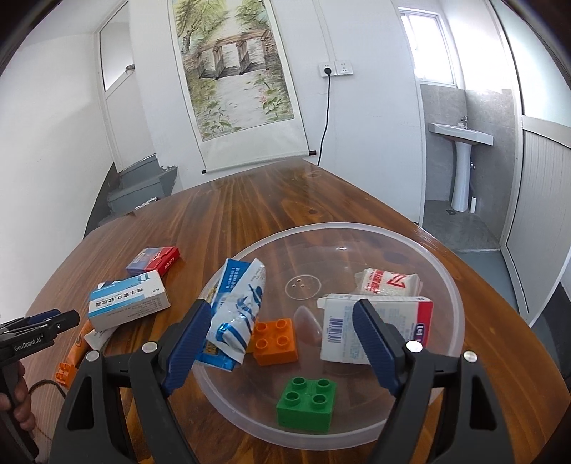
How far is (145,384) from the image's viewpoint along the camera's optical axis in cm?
4.9

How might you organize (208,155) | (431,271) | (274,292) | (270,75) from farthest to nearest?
1. (208,155)
2. (270,75)
3. (274,292)
4. (431,271)

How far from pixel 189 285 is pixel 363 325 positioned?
0.760 ft

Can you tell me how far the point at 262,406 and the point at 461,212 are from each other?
2.217 metres

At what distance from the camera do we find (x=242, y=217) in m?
0.405

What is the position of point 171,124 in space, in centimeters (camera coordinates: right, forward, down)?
(-78.7, 126.2, -85.8)

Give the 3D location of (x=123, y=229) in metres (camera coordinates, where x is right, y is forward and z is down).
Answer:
(-0.496, 0.559, -0.045)

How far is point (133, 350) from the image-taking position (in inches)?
7.13

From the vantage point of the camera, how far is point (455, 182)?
150.9cm

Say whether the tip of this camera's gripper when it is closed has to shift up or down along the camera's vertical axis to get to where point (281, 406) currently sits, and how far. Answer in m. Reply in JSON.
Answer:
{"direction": "down", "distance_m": 0.055}

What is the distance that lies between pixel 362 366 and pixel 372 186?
3.869 feet

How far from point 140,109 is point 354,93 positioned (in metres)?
1.672

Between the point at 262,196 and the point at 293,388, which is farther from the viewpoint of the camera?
the point at 262,196

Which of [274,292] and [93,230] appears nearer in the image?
[274,292]

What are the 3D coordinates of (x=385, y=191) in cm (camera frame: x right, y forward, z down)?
(59.5, 113.0, -30.2)

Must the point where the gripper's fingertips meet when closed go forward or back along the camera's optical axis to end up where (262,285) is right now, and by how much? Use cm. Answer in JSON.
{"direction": "forward", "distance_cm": 3.5}

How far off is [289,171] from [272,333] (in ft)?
1.799

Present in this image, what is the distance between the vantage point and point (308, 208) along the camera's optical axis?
14.86 inches

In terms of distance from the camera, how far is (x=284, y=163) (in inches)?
29.24

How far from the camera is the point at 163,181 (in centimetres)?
137.7

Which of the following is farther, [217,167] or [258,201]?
[217,167]

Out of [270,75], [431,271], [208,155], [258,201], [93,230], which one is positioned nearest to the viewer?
[431,271]

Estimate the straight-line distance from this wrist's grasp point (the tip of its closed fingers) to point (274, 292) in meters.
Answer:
0.096

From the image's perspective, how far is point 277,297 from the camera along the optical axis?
21.8 cm

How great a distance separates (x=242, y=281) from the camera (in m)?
0.158

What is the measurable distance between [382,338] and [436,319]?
0.356ft

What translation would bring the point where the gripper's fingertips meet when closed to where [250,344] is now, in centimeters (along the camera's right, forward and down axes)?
(-2.4, 2.3, 3.9)
